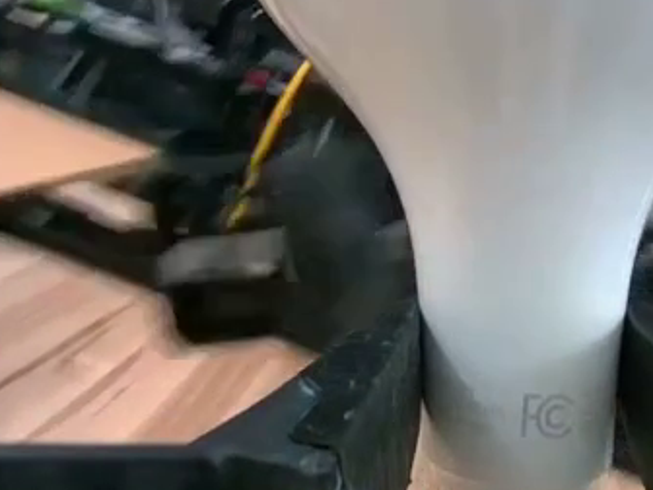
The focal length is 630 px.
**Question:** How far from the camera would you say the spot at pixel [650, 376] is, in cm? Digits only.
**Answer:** 7.9

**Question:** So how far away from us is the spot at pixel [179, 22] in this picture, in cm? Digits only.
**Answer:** 255.9

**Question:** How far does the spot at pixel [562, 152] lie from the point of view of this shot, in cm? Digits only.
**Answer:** 7.8

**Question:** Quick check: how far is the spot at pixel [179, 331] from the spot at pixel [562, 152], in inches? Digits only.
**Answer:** 6.2

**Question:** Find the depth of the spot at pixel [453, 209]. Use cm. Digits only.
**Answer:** 8.6

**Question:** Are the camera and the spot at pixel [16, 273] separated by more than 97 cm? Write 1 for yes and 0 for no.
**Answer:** 0

